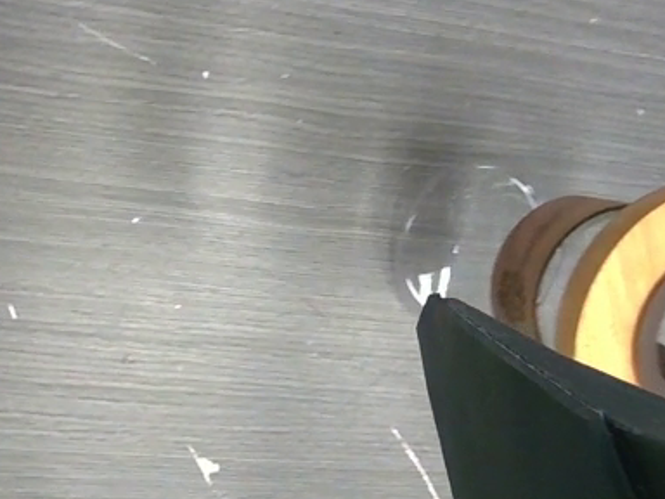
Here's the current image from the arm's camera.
Operator: From this vantage point, how far off is the surface at x=316, y=316? Reply in plain English.
Robot: The camera sees the surface at x=316, y=316 at a depth of 37.0 centimetres.
Operator: For this image, determine the depth of the surface at x=613, y=18. Reply in plain English.
Robot: The depth of the surface at x=613, y=18 is 39.3 centimetres.
Operator: Which has the larger distance to the camera, the surface at x=80, y=18 or the surface at x=492, y=349? Reply in plain English.
Robot: Between the surface at x=80, y=18 and the surface at x=492, y=349, the greater distance from the camera belongs to the surface at x=80, y=18.
Operator: What's farther from the viewpoint: the surface at x=225, y=259 or the surface at x=615, y=340? Reply in plain English.
Robot: Between the surface at x=615, y=340 and the surface at x=225, y=259, the one that lies farther from the camera is the surface at x=225, y=259.
Operator: What depth would a depth sensor at the camera report for the surface at x=601, y=73? Reply in plain English.
Robot: From where the picture was taken, the surface at x=601, y=73 is about 39.6 centimetres away.
Operator: Between the surface at x=613, y=18 and the surface at x=225, y=259, how far is it? Reply in plain English.
Robot: In the real scene, the surface at x=225, y=259 and the surface at x=613, y=18 are separated by 22.7 centimetres, point to point.
